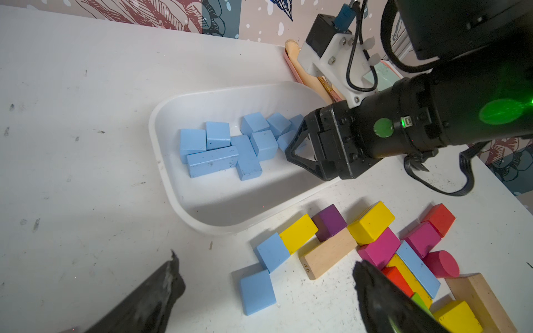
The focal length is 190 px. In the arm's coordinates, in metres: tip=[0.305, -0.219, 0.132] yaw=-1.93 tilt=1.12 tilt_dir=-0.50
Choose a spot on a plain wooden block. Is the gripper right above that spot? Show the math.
Plain wooden block: pixel (324, 255)
Where the gripper would land: (230, 288)
Offset right in the image ≈ 0.105 m
Offset up in the image ≈ 0.032 m
Image right, in the arm's axes = (cos(yaw), sin(yaw)) = (cos(-1.93), sin(-1.93)) = (-0.352, -0.936)
Image up, in the arm's axes = (-sin(yaw), cos(yaw)) = (0.936, -0.352)
Move = offset right · image right + offset up · image up = 0.105 · (-0.352, -0.936) + 0.032 · (0.936, -0.352) = (-0.007, -0.110) m
Target = tip + move = (0.305, -0.219) + (-0.007, -0.110) = (0.298, -0.329) m
Distance to move = √((-0.007)² + (-0.110)²) = 0.110 m
Lined up (within 0.02 m)? 0.110 ≥ 0.02, so no
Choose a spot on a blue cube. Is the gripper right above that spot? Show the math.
Blue cube: pixel (258, 295)
Where the gripper would land: (230, 288)
Offset right in the image ≈ 0.026 m
Offset up in the image ≈ -0.005 m
Image right, in the arm's axes = (cos(yaw), sin(yaw)) = (cos(-1.93), sin(-1.93)) = (-0.352, -0.936)
Image up, in the arm's axes = (-sin(yaw), cos(yaw)) = (0.936, -0.352)
Move = offset right · image right + offset up · image up = 0.026 · (-0.352, -0.936) + (-0.005) · (0.936, -0.352) = (-0.014, -0.023) m
Target = tip + move = (0.305, -0.219) + (-0.014, -0.023) = (0.291, -0.242) m
Distance to move = √((-0.014)² + (-0.023)²) = 0.027 m
Lined up (within 0.02 m)? 0.027 ≥ 0.02, so no
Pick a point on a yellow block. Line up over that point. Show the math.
Yellow block: pixel (300, 231)
Where the gripper would land: (230, 288)
Offset right in the image ≈ 0.077 m
Offset up in the image ≈ 0.056 m
Image right, in the arm's axes = (cos(yaw), sin(yaw)) = (cos(-1.93), sin(-1.93)) = (-0.352, -0.936)
Image up, in the arm's axes = (-sin(yaw), cos(yaw)) = (0.936, -0.352)
Move = offset right · image right + offset up · image up = 0.077 · (-0.352, -0.936) + 0.056 · (0.936, -0.352) = (0.025, -0.092) m
Target = tip + move = (0.305, -0.219) + (0.025, -0.092) = (0.330, -0.311) m
Distance to move = √(0.025² + (-0.092)²) = 0.095 m
Lined up to begin with (within 0.02 m)? 0.095 ≥ 0.02, so no
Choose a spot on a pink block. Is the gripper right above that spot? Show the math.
Pink block: pixel (376, 252)
Where the gripper would land: (230, 288)
Offset right in the image ≈ 0.180 m
Offset up in the image ≈ 0.039 m
Image right, in the arm's axes = (cos(yaw), sin(yaw)) = (cos(-1.93), sin(-1.93)) = (-0.352, -0.936)
Image up, in the arm's axes = (-sin(yaw), cos(yaw)) = (0.936, -0.352)
Move = offset right · image right + offset up · image up = 0.180 · (-0.352, -0.936) + 0.039 · (0.936, -0.352) = (-0.027, -0.182) m
Target = tip + move = (0.305, -0.219) + (-0.027, -0.182) = (0.278, -0.401) m
Distance to move = √((-0.027)² + (-0.182)²) = 0.184 m
Lined up (within 0.02 m)? 0.184 ≥ 0.02, so no
